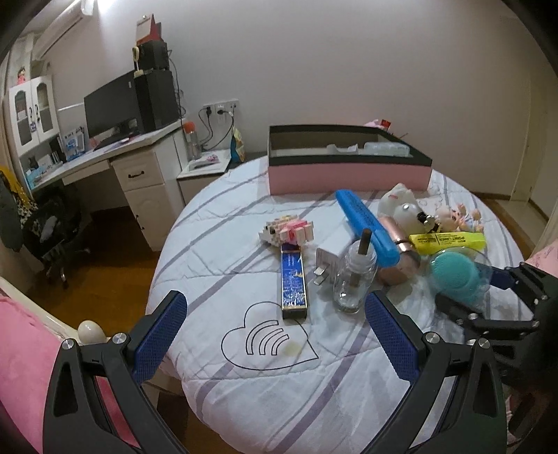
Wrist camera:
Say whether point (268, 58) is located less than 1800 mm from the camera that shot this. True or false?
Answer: true
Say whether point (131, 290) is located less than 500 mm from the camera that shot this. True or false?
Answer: false
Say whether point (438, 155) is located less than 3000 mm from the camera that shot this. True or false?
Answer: true
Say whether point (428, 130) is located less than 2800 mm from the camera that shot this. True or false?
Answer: true
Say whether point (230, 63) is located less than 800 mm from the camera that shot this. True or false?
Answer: false
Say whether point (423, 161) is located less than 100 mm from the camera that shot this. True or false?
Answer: false
